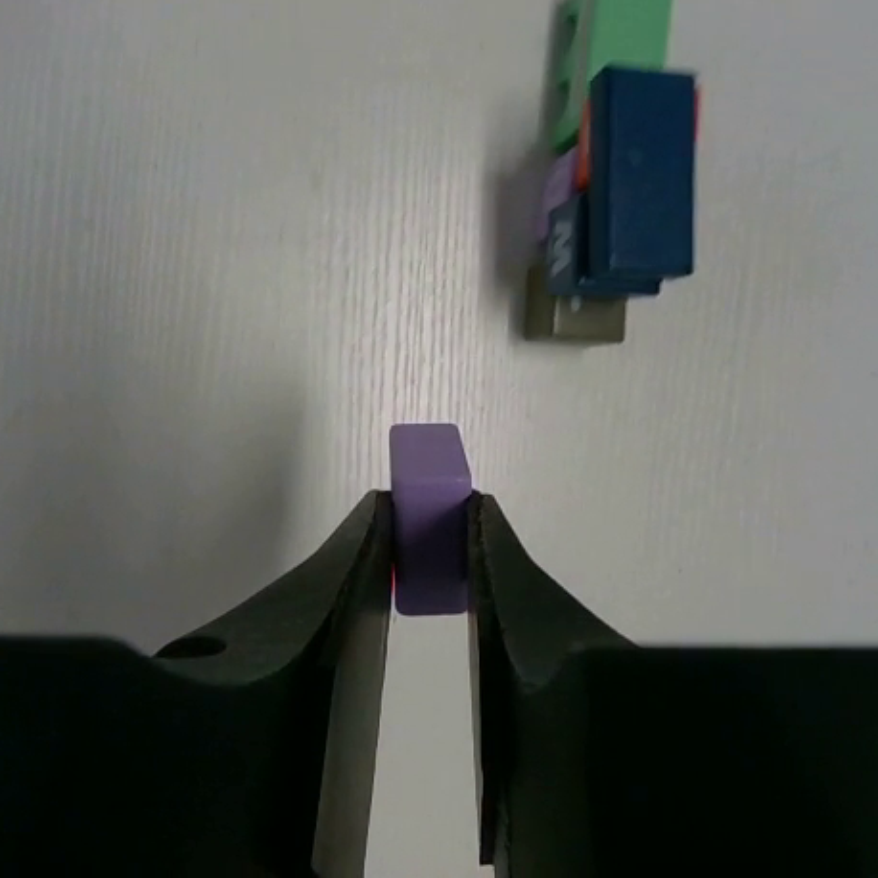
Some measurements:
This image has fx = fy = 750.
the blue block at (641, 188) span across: 3.0 cm
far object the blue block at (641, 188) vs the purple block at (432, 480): The blue block
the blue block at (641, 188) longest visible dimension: 5.9 cm
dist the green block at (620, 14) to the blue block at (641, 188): 8.7 cm
